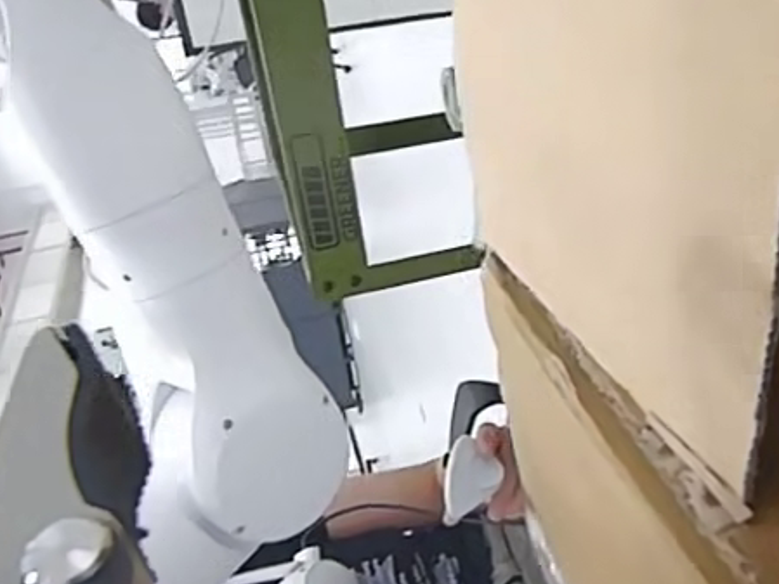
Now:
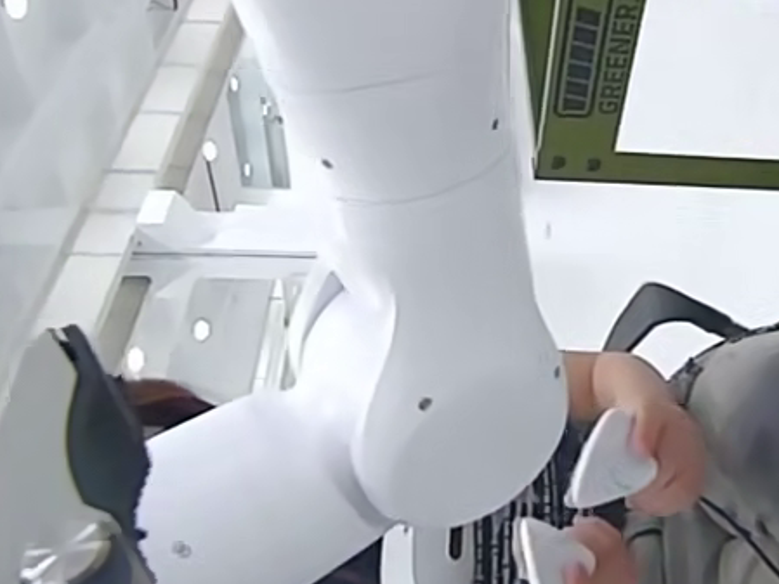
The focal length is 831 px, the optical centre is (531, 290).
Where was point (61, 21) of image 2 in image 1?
out of view
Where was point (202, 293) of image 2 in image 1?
out of view
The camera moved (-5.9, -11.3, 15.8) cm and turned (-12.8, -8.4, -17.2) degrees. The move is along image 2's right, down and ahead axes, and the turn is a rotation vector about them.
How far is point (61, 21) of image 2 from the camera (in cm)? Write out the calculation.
Same point in image 1: out of view, so can't triangulate
Depth ~ 576.7 cm
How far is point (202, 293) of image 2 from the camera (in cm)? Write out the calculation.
Same point in image 1: out of view, so can't triangulate
Depth ~ 598.8 cm
